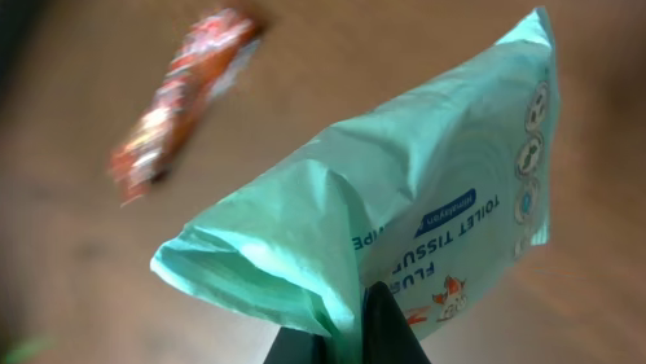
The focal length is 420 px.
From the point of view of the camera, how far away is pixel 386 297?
85 mm

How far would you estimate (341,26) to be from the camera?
310mm

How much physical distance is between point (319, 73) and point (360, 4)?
0.059m

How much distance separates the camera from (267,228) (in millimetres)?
79

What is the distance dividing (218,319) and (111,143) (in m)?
0.191

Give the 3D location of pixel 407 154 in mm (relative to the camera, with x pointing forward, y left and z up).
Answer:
(97, -20, 6)

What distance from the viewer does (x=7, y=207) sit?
0.442 m

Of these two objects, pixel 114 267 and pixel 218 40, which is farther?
pixel 114 267

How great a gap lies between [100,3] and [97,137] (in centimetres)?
13.6

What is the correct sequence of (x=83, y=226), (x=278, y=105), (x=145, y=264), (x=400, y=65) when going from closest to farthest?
(x=400, y=65) → (x=278, y=105) → (x=145, y=264) → (x=83, y=226)

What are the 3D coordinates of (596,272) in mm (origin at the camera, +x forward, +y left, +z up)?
(237, -157, -52)

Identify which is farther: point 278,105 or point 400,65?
point 278,105

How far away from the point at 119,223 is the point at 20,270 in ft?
0.458

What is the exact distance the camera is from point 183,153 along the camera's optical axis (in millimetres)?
357

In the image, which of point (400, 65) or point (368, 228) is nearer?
point (368, 228)

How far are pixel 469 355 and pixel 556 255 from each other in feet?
0.264

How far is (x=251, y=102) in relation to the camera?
1.097ft

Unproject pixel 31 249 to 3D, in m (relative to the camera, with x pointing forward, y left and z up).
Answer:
(0.422, 0.288, -0.066)

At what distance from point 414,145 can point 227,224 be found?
0.152ft

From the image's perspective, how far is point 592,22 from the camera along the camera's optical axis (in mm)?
245

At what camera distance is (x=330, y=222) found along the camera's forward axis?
3.22 inches

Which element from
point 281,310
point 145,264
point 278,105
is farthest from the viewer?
point 145,264

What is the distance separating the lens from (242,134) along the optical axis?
1.100 ft
